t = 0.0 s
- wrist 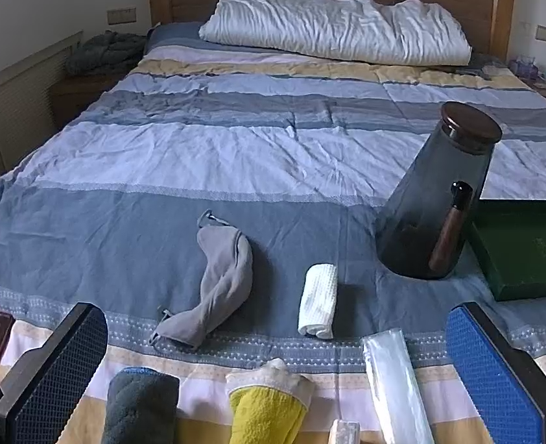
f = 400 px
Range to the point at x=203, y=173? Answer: 0.783 m
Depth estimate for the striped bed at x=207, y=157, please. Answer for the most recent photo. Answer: 0.842 m
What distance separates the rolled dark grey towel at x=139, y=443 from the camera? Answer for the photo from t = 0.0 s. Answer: 0.321 m
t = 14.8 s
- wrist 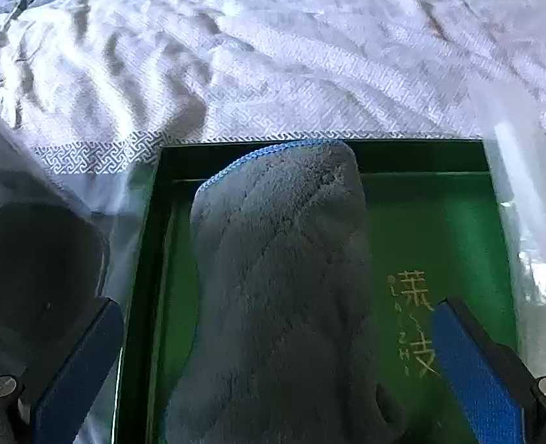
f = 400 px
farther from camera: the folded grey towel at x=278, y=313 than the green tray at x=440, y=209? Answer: no
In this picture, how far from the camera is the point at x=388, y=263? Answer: 0.225 m
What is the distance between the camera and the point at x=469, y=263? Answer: 0.223 m
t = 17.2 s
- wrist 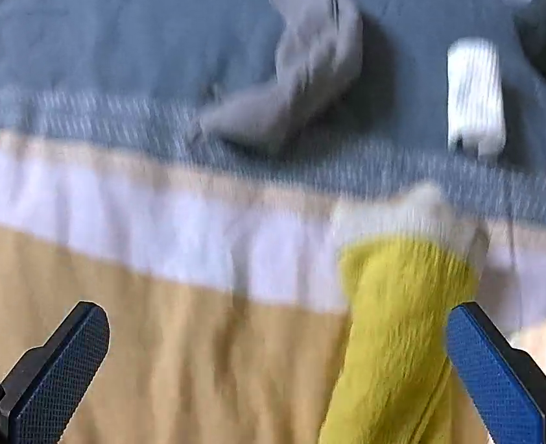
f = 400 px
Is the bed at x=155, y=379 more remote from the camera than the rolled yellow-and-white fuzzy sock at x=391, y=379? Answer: yes
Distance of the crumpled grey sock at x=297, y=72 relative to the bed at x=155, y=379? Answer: 0.199 m
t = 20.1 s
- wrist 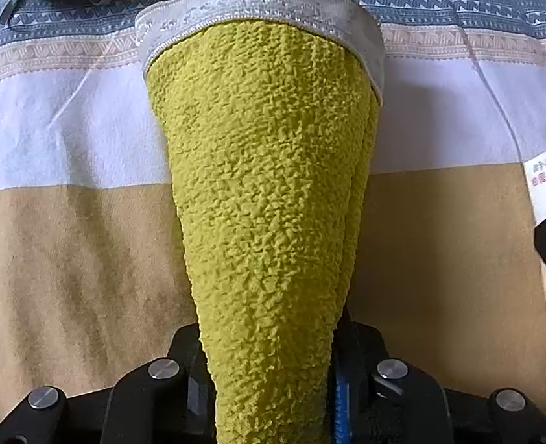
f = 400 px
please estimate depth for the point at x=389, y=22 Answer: 0.157 m
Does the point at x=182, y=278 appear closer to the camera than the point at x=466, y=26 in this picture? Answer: yes
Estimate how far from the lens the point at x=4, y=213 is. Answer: 0.117 m
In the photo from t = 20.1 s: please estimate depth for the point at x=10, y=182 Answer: 0.121 m
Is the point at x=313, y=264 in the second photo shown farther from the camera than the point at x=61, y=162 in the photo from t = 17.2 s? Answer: no
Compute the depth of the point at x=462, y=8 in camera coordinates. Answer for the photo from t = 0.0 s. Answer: 1.633 m
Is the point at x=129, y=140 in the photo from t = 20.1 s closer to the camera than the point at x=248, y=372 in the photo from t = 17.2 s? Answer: yes
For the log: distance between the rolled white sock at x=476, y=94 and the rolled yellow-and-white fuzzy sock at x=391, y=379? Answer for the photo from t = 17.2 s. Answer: 0.212 m
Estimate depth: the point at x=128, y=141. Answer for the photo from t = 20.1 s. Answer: 0.129 m
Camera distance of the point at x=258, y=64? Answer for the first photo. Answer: 1.427 m
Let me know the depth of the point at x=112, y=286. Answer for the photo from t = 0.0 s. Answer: 0.528 m
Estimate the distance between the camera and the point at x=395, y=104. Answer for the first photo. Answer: 1.145 m
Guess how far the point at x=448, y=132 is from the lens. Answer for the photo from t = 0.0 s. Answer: 0.448 m
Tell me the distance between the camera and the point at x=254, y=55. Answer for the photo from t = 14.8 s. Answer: 0.338 m
